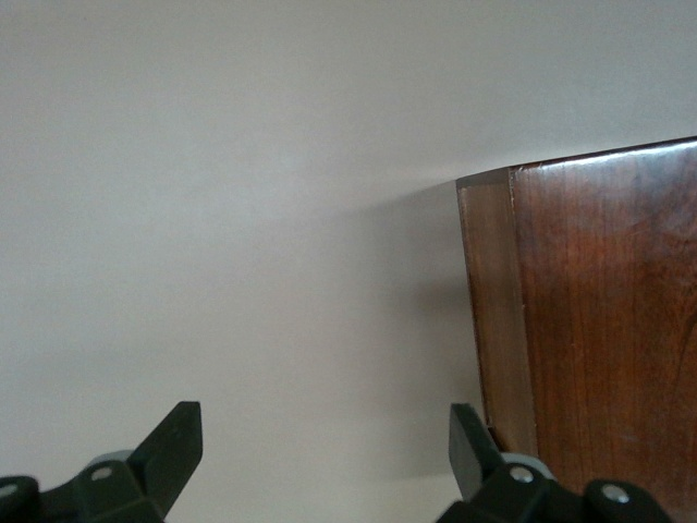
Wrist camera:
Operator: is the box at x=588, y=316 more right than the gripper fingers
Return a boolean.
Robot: true
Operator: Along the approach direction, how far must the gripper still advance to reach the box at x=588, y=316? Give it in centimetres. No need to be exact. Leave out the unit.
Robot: 18
